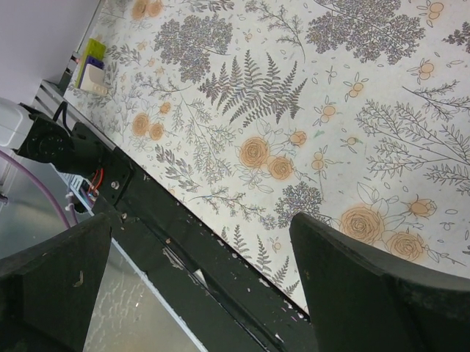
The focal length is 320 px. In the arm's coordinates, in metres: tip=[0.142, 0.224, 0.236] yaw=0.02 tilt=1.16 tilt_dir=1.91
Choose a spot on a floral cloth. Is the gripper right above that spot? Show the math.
Floral cloth: at (316, 106)
Where the gripper would land: (330, 227)
Error right in the image ≈ -0.004 m
Error up in the image ≈ 0.135 m
Image right, in the arm's axes = (cos(yaw), sin(yaw)) = (cos(0.02), sin(0.02)) = (1.000, 0.020)
Image up, in the arm's axes = (-sin(yaw), cos(yaw)) = (-0.020, 1.000)
Move = error right × image right + error up × image up = -0.004 × (1.000, 0.020) + 0.135 × (-0.020, 1.000) = (-0.007, 0.135) m
Goal = tip + move = (0.142, 0.224) + (-0.007, 0.135) = (0.135, 0.359) m
Distance to move = √((-0.007)² + 0.135²) = 0.135 m
Lined up (within 0.02 m)? 0.135 ≥ 0.02, so no
